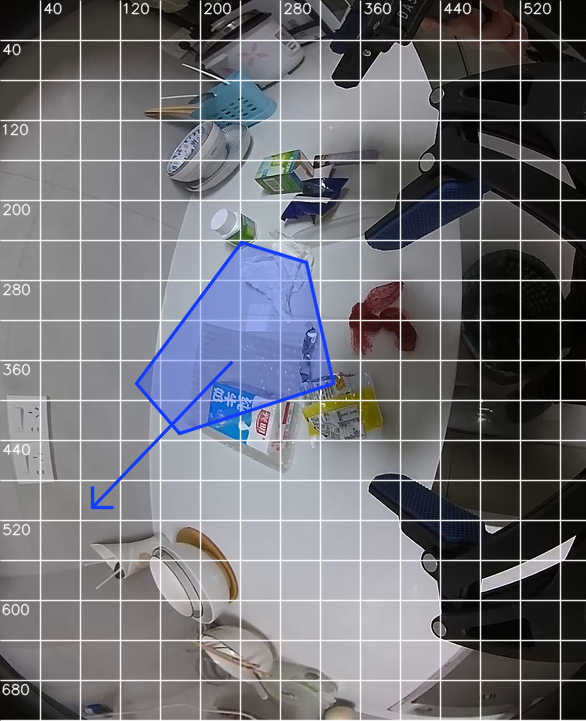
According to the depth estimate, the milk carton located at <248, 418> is thirty-two centimetres from the camera.
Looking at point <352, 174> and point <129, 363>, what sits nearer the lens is point <352, 174>.
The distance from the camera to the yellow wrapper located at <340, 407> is twenty-eight centimetres.
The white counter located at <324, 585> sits twenty-nine centimetres from the camera.
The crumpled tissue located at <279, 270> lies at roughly thirty-four centimetres from the camera.
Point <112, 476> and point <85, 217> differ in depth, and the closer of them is point <85, 217>.
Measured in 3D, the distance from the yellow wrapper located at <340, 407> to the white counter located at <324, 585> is twenty-seven centimetres.
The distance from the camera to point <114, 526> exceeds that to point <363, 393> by sixteen centimetres.
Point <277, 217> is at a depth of thirty-eight centimetres.
